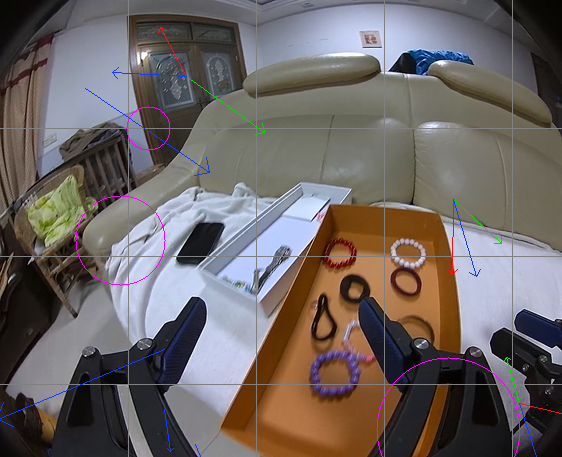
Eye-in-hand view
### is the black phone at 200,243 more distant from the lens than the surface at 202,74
No.

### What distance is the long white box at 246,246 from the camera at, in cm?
41.5

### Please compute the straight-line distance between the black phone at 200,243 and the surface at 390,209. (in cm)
37.9

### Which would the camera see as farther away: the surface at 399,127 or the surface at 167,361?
surface at 399,127

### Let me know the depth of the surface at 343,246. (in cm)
36.3

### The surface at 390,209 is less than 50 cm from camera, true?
Yes.

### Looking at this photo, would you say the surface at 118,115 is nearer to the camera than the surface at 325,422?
No.

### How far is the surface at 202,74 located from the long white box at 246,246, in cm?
354.1

